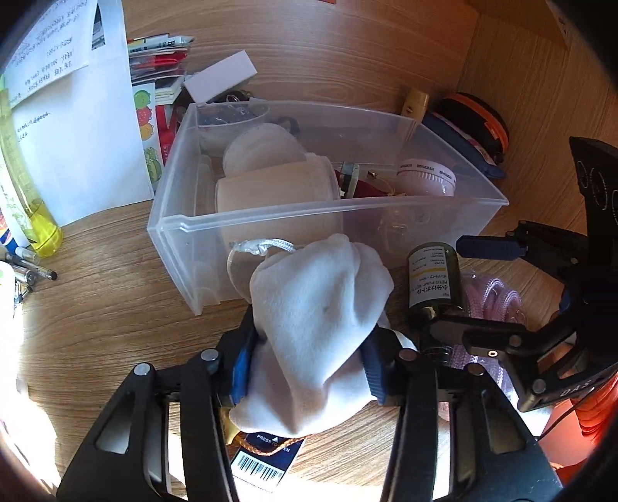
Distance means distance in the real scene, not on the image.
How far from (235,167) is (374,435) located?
188mm

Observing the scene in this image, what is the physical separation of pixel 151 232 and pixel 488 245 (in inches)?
8.14

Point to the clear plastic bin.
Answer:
[328,209]

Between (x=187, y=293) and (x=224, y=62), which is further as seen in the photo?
(x=224, y=62)

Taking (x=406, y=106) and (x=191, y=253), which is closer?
(x=191, y=253)

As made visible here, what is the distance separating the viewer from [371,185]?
24.3 cm

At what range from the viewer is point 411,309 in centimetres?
13.2

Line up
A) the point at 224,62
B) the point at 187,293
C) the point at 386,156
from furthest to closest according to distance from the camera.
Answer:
the point at 386,156
the point at 224,62
the point at 187,293

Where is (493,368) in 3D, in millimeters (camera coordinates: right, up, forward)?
(121, -78, 106)

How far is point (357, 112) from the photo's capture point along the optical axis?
0.22 metres

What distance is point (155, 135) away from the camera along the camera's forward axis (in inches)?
6.42

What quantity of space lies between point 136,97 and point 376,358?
0.814ft

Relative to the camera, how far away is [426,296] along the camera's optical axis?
12.7 centimetres

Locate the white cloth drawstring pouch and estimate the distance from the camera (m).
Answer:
[321, 309], 0.087 m

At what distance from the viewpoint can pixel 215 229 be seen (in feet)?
0.28

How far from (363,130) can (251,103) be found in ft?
0.41

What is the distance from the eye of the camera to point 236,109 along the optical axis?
0.19m

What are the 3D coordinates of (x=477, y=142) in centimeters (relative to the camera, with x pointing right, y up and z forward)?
(29.0, 18.5, 30.2)

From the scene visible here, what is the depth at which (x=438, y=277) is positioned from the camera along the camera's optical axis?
13.0cm
